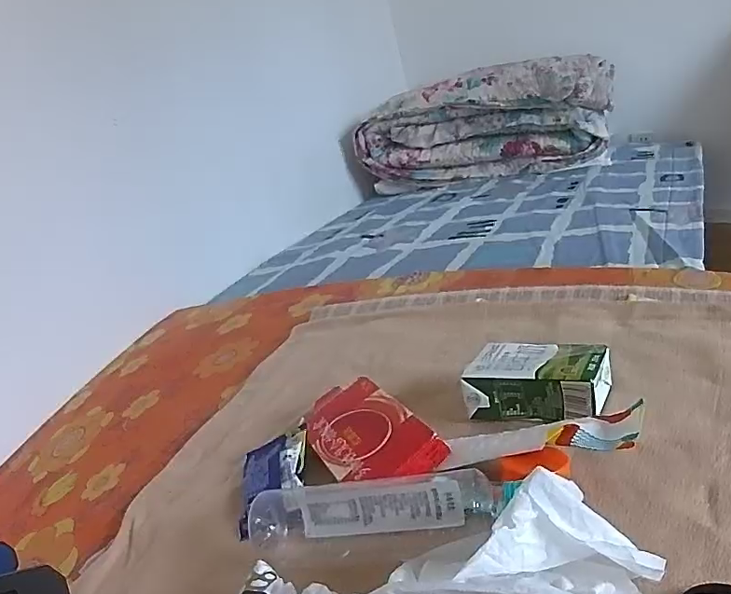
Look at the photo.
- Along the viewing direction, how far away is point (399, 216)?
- About 139.9 centimeters
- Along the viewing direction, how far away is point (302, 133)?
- About 155.3 centimeters
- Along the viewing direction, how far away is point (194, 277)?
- About 123.2 centimeters
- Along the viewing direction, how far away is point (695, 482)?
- About 32.3 centimeters
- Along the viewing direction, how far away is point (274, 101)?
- About 146.2 centimeters
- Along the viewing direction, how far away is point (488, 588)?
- About 24.9 centimeters
